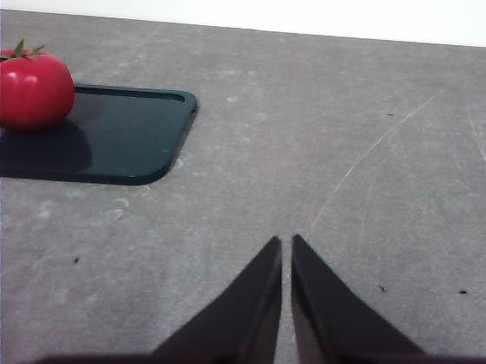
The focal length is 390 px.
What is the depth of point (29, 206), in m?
0.288
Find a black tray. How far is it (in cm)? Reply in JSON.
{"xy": [122, 134], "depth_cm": 36.8}
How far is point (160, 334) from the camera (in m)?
0.216
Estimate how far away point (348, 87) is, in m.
0.516
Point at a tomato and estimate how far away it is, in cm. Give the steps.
Position in the image: (37, 90)
Edges: (37, 53), (37, 129)
Size in the image = 129 − 53 = 76 px
Real size ≈ 6.6 cm
Depth = focal length × real size / size in the image = 390 × 6.6 / 76 = 33.9 cm
